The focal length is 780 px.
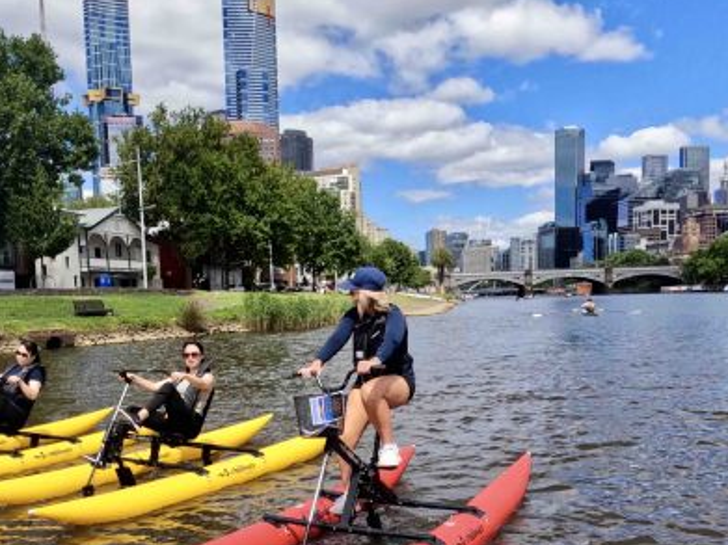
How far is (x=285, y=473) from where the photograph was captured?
11733 millimetres

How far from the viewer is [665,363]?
28.4 metres

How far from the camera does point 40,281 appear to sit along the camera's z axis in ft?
239

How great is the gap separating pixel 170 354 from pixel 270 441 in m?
21.1

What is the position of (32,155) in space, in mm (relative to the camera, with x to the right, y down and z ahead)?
(-25769, -8967, 59887)

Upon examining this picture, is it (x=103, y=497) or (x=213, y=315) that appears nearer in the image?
(x=103, y=497)

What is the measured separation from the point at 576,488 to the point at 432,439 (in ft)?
12.7

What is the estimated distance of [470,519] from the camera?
26.6 ft

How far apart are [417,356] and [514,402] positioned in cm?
1615

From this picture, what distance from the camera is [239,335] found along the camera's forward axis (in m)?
46.8

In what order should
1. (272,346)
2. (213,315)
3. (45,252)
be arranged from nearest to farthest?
(272,346) → (213,315) → (45,252)

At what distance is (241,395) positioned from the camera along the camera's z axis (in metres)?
20.9

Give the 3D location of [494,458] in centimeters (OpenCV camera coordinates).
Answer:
(210, 305, 1257)

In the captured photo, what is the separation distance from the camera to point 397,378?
28.2 ft

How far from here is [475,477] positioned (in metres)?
11.3

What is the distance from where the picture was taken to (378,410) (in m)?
8.54

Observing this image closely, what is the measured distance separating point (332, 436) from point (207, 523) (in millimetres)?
2634

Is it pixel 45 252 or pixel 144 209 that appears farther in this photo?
pixel 144 209

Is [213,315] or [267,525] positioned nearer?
[267,525]

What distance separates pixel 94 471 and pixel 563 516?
19.9 feet

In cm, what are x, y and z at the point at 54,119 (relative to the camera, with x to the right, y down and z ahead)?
(-2462, -1195, 6179)

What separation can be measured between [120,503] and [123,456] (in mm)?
2121

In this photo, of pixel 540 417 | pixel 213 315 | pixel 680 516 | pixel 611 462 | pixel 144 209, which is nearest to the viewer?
pixel 680 516
